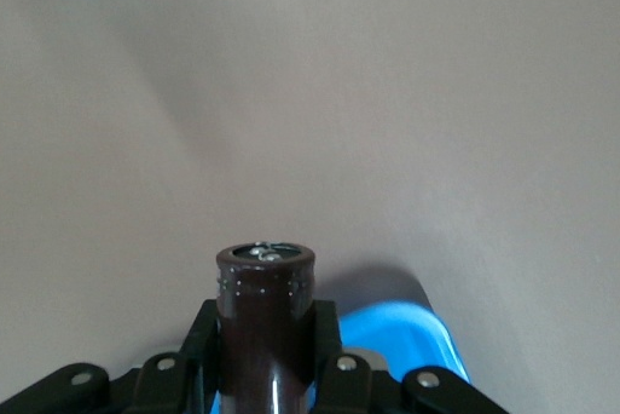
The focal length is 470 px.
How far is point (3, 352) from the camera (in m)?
0.342
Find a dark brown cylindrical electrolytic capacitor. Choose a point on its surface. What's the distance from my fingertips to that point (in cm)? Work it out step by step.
Where the fingertips would meet: pixel (268, 343), depth ≈ 16.4 cm
Dark brown cylindrical electrolytic capacitor: pixel (265, 279), depth ≈ 12.5 cm
Ahead = object depth - fingertip depth = 12.5 - 16.4 = -3.9 cm
Right of the fingertips ≈ 0.2 cm
Down from the fingertips ≈ -3.2 cm
Straight-line distance = √(ahead² + right² + down²) = √((-3.9)² + 0.2² + (-3.2)²) = 5.0 cm
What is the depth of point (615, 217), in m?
0.305
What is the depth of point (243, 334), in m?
0.128
